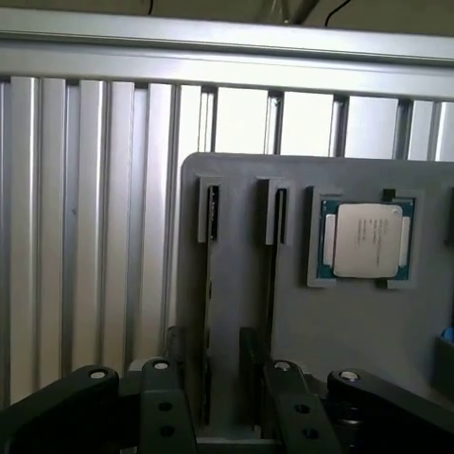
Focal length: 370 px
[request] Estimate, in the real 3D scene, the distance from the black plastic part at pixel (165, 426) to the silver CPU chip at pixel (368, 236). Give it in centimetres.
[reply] 17.2
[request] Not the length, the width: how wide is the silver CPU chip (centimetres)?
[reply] 3.7
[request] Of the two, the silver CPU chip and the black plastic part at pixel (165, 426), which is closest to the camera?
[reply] black plastic part
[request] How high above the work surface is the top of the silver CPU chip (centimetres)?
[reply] 2.2
